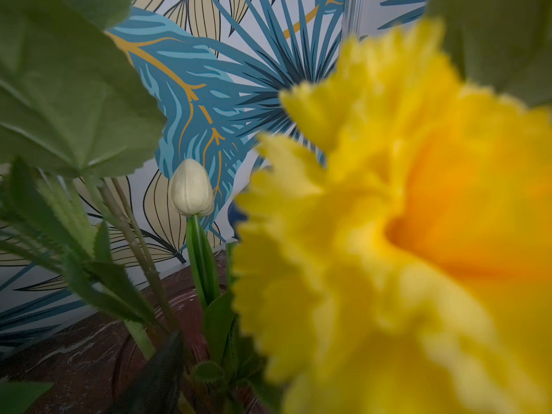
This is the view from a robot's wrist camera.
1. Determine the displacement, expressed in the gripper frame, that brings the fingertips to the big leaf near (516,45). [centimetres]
Move 7 cm right, 10 cm up and 2 cm forward.
